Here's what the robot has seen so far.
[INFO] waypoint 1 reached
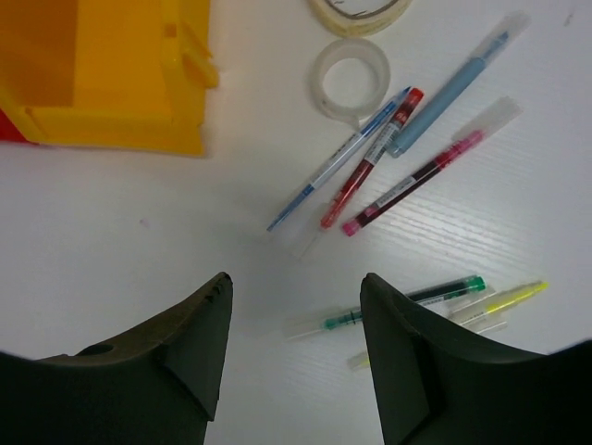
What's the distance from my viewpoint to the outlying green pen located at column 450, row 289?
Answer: About 24.4 cm
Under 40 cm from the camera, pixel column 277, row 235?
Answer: Yes
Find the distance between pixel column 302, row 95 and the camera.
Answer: About 25.3 cm
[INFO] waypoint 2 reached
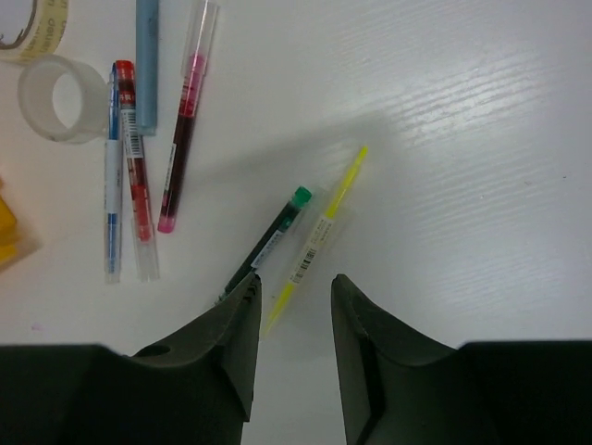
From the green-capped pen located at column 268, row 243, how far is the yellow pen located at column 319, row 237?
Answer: About 3.1 cm
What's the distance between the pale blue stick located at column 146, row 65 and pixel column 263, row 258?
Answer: About 13.3 cm
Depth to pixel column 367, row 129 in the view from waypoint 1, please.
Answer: About 24.4 cm
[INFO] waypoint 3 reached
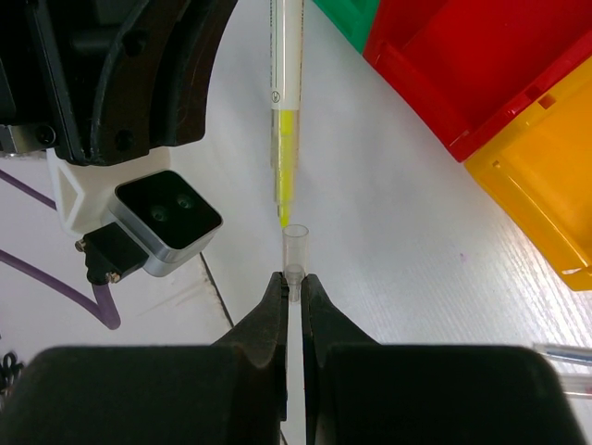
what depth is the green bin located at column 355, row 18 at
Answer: About 28.4 cm
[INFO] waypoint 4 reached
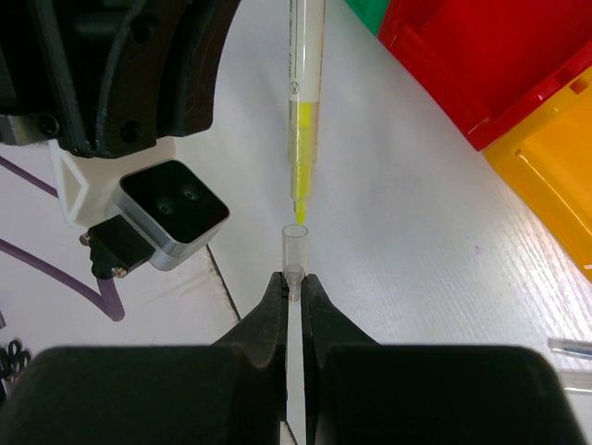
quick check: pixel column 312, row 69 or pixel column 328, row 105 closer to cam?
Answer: Pixel column 312, row 69
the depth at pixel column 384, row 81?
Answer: About 31.1 cm
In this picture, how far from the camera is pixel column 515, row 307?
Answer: About 29.1 cm
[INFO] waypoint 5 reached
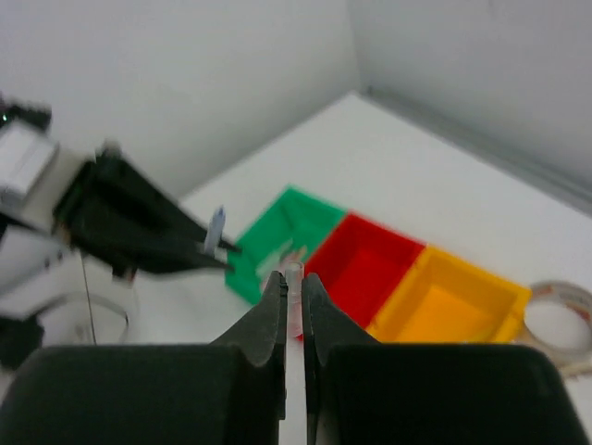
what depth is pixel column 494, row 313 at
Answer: About 42.8 cm
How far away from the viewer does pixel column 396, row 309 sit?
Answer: About 41.1 cm
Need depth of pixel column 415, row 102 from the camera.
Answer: About 78.7 cm
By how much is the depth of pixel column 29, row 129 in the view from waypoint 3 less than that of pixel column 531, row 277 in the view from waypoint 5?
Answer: 34.3 cm
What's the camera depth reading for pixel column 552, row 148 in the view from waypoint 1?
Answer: About 23.7 cm
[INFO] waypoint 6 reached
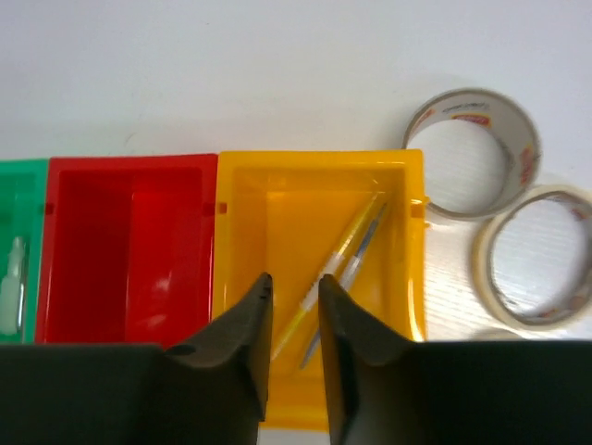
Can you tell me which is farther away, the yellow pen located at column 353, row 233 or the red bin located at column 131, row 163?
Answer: The yellow pen
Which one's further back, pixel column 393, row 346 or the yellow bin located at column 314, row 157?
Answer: The yellow bin located at column 314, row 157
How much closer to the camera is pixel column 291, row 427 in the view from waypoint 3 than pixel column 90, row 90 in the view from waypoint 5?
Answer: 25.3 cm
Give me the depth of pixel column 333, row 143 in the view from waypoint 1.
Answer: About 25.2 cm
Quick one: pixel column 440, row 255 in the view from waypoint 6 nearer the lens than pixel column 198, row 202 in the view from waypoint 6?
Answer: No
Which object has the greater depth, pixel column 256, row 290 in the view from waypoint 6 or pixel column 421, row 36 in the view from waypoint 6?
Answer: Pixel column 421, row 36 in the view from waypoint 6
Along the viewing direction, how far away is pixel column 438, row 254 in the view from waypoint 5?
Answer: About 42.9 cm
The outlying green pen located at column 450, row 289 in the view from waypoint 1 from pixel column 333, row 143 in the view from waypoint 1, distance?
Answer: About 12.7 cm
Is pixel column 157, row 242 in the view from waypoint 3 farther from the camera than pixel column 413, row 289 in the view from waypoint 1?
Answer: No
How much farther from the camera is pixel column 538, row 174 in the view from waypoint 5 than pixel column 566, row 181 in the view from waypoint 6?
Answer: 31.8 cm
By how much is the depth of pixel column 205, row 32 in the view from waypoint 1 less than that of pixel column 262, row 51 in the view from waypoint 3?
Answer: 12.3 cm
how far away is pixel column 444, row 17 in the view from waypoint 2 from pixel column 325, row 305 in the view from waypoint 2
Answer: About 17.2 cm
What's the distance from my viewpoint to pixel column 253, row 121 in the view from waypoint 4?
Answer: About 37.5 cm
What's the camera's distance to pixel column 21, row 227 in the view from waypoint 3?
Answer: About 59.0 cm
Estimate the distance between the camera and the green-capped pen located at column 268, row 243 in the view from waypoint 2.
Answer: About 22.1 cm
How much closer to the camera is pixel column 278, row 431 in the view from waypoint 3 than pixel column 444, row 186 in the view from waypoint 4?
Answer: 23.7 cm
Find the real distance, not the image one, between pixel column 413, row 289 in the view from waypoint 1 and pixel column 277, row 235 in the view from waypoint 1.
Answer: About 10.1 cm
